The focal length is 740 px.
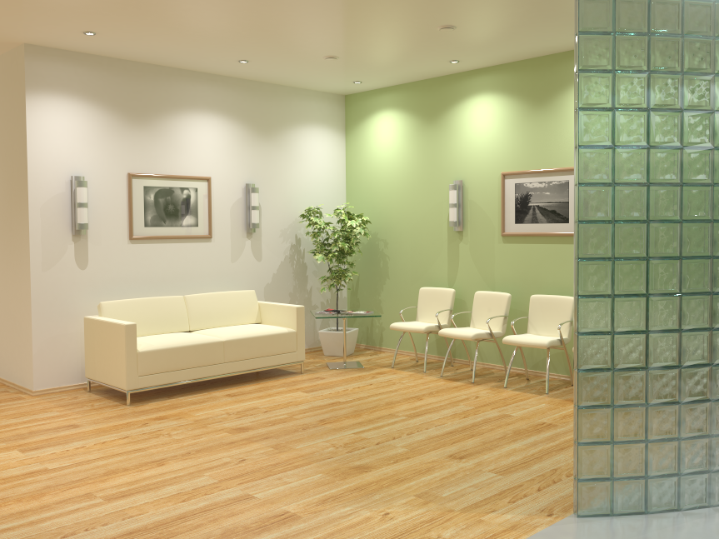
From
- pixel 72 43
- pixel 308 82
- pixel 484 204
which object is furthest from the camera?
pixel 308 82

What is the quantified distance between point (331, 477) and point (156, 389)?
3.24 metres

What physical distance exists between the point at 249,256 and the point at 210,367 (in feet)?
6.29

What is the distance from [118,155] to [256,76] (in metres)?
1.89

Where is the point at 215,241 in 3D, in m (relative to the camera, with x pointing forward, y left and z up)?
(8.49, 1.65, 0.33)

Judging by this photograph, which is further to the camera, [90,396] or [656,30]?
[90,396]

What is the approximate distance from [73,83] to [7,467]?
3.95 m

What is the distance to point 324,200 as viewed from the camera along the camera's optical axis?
31.5 feet

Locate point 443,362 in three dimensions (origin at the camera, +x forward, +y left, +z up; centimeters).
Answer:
(786, -89, -99)

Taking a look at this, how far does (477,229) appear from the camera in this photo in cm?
831

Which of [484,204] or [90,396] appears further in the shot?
[484,204]

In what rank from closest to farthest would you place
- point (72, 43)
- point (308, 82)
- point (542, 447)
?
1. point (542, 447)
2. point (72, 43)
3. point (308, 82)

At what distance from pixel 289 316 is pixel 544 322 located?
2.71m

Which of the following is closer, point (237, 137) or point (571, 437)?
point (571, 437)

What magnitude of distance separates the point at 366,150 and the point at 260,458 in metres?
5.32

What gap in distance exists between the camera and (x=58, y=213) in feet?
23.8

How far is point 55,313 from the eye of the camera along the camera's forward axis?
23.8 feet

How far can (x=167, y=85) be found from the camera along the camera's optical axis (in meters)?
8.00

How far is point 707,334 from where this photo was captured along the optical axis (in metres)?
4.06

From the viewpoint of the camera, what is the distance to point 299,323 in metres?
8.04

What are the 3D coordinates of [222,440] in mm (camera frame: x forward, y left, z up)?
(5573, 1023, -1280)

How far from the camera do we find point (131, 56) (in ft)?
24.7

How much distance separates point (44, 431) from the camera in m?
5.89
